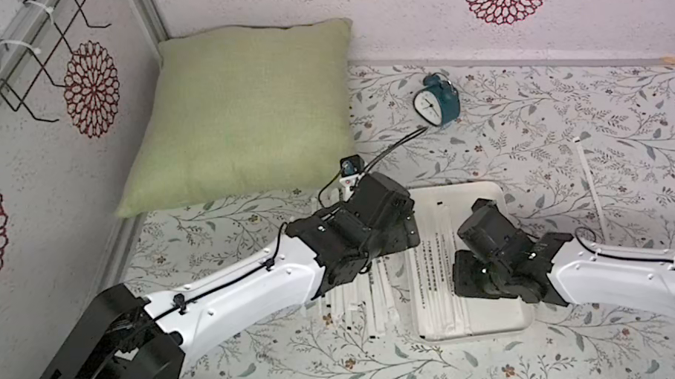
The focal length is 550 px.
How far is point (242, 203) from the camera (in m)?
1.019
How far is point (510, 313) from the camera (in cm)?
88.4
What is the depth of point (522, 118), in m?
1.150
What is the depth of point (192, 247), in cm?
96.0
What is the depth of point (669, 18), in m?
1.199
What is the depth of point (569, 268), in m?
0.616
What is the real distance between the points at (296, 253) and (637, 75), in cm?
92.5
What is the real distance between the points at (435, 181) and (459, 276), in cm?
26.5
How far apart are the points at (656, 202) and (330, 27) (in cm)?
72.8
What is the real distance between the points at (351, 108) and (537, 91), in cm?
40.1
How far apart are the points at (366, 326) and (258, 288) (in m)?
0.393
